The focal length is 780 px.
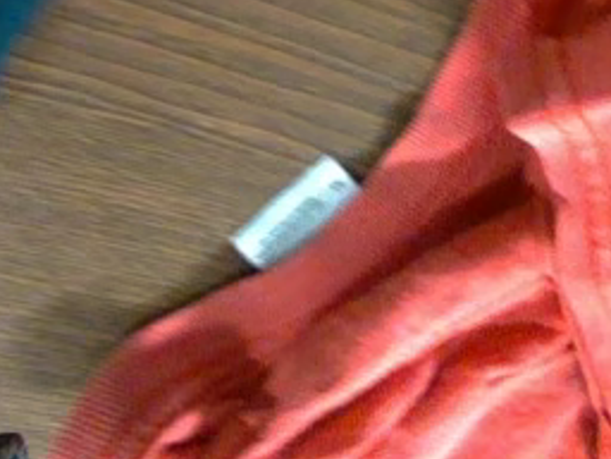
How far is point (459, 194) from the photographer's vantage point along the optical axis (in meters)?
0.20

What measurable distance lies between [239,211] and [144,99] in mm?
36

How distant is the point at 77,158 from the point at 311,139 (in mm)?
56

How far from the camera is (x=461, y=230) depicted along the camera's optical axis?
0.20 metres

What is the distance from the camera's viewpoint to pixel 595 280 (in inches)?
7.23

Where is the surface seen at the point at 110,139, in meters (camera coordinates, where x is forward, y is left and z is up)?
(0.189, 0.045, 0.021)

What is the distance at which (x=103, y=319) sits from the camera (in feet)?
0.66

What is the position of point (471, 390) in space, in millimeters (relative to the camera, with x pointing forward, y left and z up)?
(205, -44, -43)

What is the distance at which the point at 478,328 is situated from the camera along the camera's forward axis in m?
0.20

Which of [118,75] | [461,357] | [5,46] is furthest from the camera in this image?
[461,357]

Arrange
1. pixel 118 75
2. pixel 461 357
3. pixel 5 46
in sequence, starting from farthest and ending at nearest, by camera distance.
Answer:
pixel 461 357
pixel 118 75
pixel 5 46

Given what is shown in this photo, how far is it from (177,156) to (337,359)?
6.3 centimetres

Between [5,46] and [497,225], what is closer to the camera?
[5,46]

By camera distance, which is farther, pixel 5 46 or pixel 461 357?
pixel 461 357

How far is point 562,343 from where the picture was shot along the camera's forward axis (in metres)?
0.20

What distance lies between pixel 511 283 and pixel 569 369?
3.7 centimetres

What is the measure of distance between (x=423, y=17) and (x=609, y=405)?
114 millimetres

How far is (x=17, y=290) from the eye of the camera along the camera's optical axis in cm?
19.7

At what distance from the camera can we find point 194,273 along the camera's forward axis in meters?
0.20

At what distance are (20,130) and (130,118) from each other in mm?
24

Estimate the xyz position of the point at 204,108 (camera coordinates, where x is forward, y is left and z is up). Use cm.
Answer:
(19.0, 2.4, 2.9)

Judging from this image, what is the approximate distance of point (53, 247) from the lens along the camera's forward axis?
195 mm

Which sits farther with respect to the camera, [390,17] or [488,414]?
[488,414]
